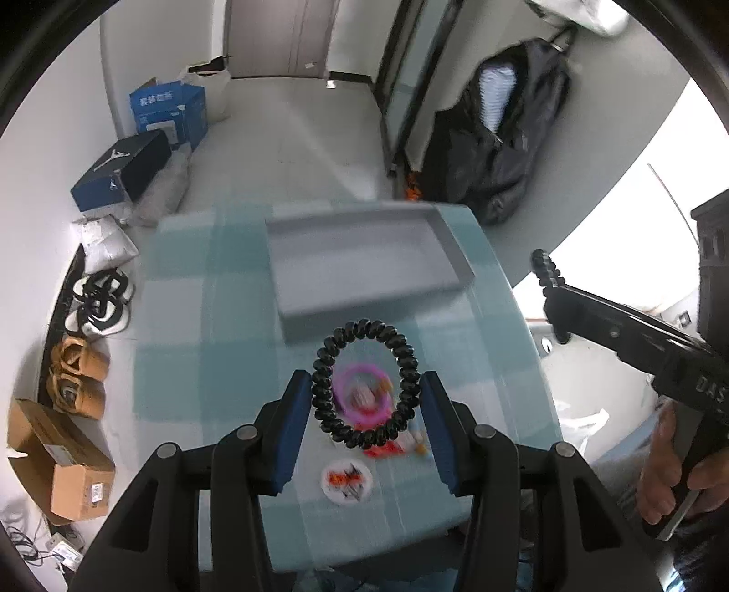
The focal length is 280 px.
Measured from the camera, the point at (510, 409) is 265 millimeters away.
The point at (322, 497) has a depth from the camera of 195 millimeters.
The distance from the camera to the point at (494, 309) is 320 millimeters.
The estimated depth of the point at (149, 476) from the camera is 51 millimeters.
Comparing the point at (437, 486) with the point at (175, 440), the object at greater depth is the point at (437, 486).
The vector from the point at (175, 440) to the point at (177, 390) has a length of 46 millimeters.
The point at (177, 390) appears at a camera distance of 204 millimeters.
